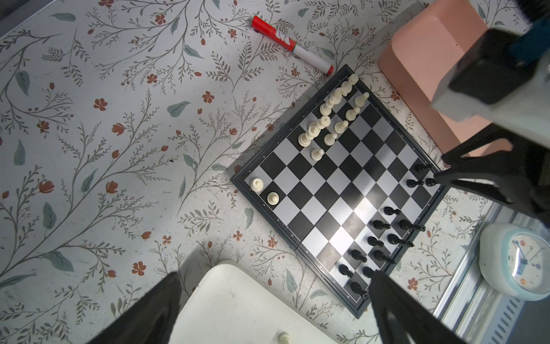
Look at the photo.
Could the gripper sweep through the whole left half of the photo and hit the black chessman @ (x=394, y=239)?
no
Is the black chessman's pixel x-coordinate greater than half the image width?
yes
